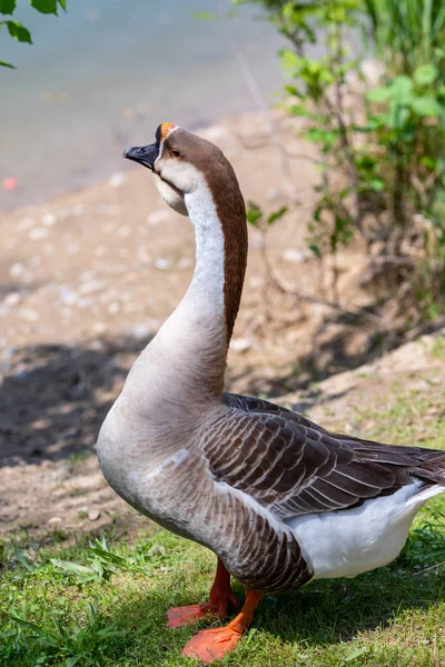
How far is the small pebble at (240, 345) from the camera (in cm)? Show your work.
Edge pixels: (230, 345), (251, 345)
Real size ≈ 18.4 cm
Apparent size = 251 − 230 = 21 px
Focal length ≈ 1580 px
Distance from the camera = focal length × real size / apparent size = 1580 × 18.4 / 21 = 1384.4 cm
